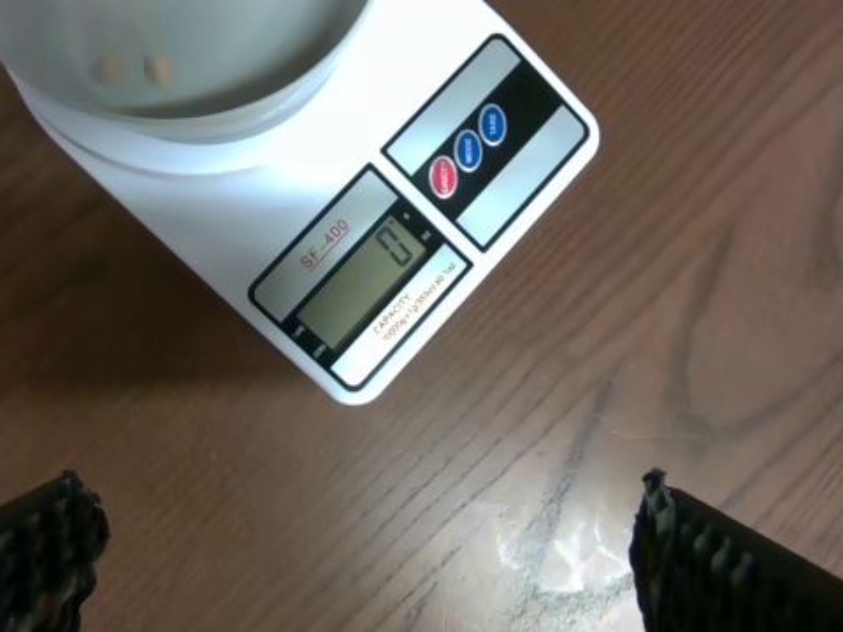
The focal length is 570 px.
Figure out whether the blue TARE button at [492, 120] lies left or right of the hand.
right
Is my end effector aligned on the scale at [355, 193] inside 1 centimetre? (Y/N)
N
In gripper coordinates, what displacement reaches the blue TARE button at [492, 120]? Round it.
right 5 centimetres / up 4 centimetres / forward 16 centimetres
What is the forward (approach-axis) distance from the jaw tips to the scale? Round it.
about 14 centimetres
